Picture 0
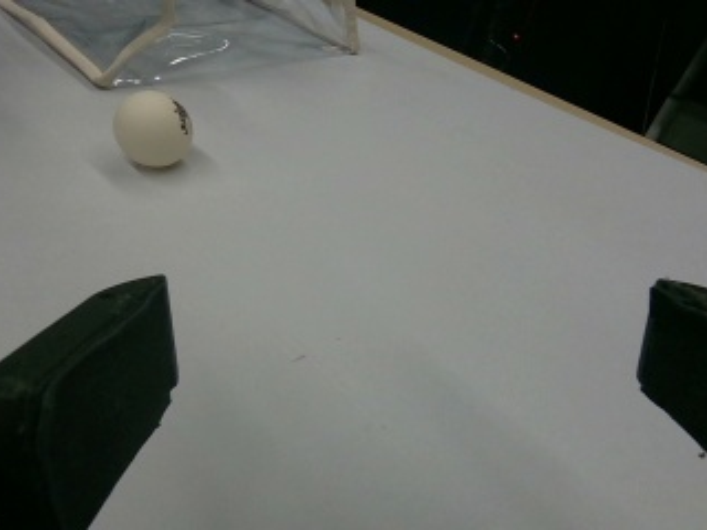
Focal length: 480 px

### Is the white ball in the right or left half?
left

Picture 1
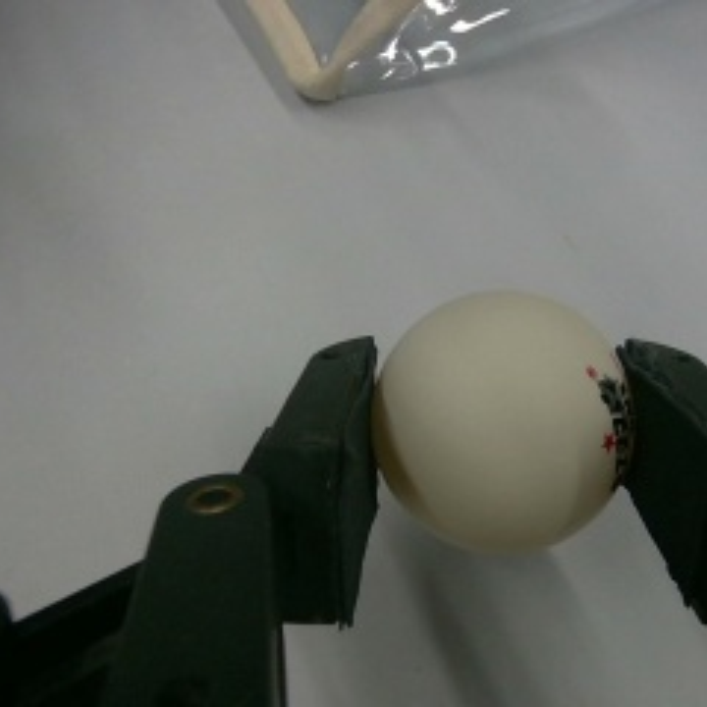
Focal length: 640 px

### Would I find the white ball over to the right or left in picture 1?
right

